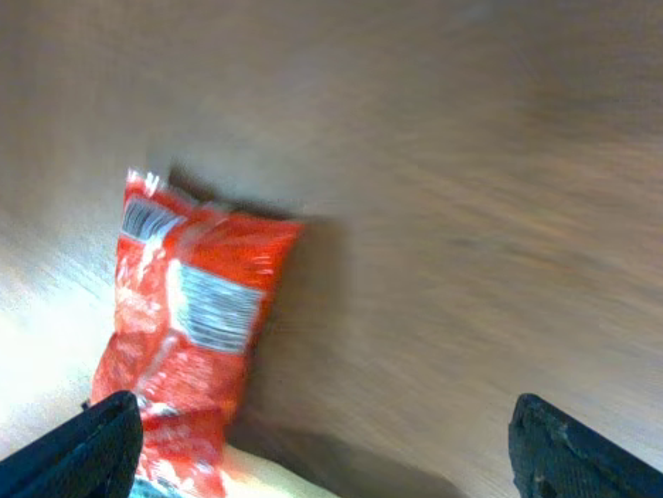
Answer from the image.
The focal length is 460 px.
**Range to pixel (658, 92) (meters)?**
0.145 m.

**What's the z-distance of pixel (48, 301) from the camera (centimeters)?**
33.3 cm.

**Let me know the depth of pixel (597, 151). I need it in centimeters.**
15.4 cm.

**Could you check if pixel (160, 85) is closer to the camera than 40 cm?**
Yes.

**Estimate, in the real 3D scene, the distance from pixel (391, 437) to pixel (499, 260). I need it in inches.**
3.6 in.

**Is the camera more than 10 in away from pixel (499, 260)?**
No.

